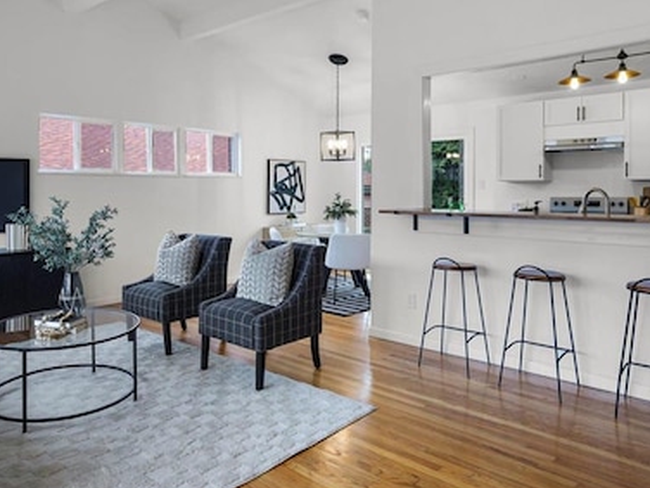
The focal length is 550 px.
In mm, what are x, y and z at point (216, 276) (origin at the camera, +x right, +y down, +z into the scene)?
(-916, 264, 4565)

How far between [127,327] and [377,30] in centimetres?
316

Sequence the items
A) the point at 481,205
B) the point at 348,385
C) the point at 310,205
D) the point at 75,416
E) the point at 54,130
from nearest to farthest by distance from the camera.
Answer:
1. the point at 75,416
2. the point at 348,385
3. the point at 54,130
4. the point at 481,205
5. the point at 310,205

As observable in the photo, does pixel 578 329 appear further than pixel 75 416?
Yes

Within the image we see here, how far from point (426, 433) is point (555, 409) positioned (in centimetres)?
90

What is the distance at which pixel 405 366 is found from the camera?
4.15 meters

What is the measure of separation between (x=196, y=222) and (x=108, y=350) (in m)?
2.88

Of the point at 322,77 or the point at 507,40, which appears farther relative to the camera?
the point at 322,77

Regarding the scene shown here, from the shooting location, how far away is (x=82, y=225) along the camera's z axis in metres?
5.68

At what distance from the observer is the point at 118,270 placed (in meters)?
6.06

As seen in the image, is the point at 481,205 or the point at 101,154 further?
the point at 481,205

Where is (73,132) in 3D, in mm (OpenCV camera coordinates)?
(-2718, -1205, 5635)

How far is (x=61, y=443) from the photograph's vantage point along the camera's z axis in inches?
107

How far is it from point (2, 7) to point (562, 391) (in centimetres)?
574

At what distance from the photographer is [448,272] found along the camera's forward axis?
14.6 ft

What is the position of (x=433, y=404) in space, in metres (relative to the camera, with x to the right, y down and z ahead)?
(0.64, 0.96, 3.46)

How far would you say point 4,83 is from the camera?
5.00 meters

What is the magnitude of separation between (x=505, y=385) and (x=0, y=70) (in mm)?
5169

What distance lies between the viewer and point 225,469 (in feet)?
8.41

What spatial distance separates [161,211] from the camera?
6517mm

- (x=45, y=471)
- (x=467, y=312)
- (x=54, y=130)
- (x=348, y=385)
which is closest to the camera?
(x=45, y=471)

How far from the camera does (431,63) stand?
14.4 feet

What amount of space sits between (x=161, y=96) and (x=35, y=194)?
1955 millimetres
